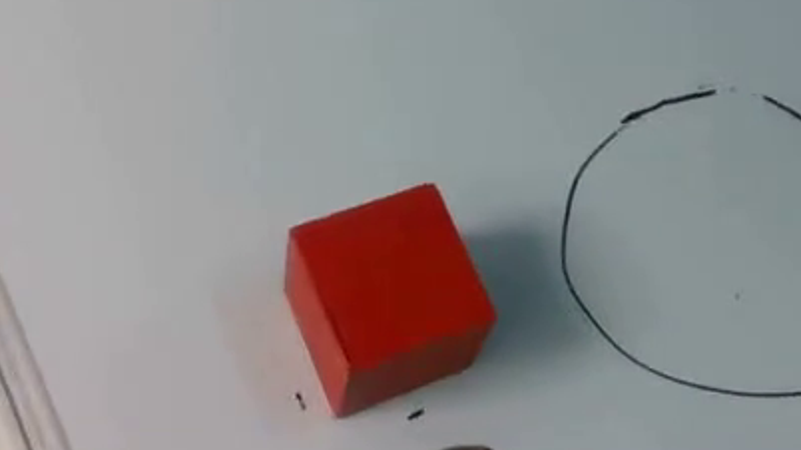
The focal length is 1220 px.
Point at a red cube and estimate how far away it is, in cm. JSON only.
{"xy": [387, 299], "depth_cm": 36.9}
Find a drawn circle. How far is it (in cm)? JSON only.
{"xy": [742, 261], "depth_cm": 46.8}
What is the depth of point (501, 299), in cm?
43.6
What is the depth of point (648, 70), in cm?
50.5
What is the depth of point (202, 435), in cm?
39.0
